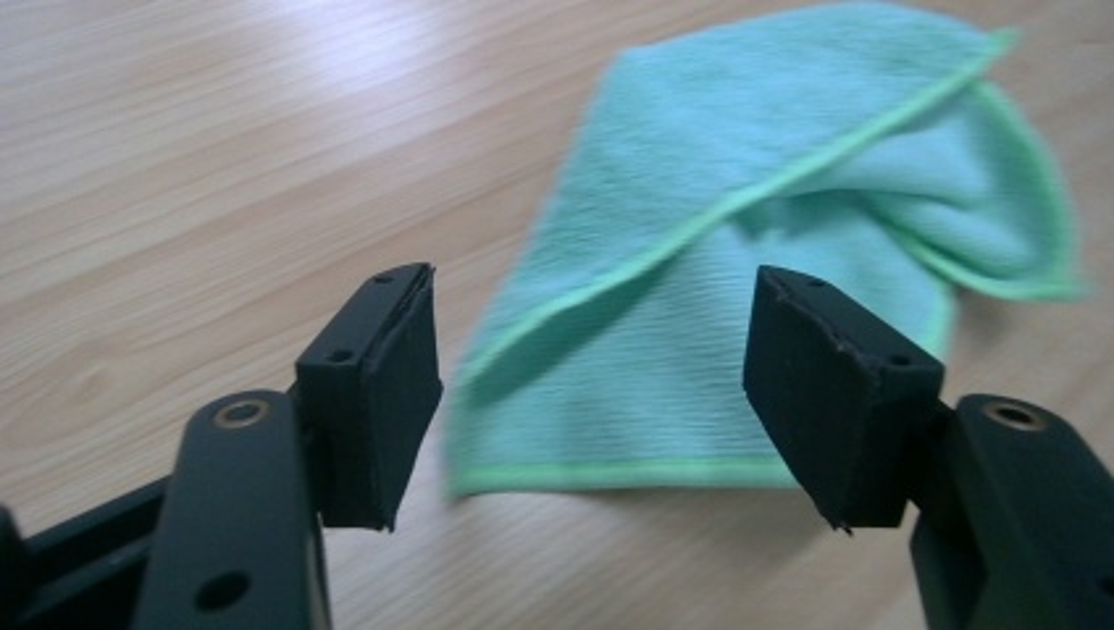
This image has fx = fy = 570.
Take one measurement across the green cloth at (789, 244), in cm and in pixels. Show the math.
True size ≈ 18.2 cm
Endpoints: (525, 253), (1074, 236)
Size in the image = √((1074 - 525)² + (253 - 236)²) = 549 px
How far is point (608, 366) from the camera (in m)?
0.166
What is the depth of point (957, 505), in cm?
6.7
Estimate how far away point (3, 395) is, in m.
0.156
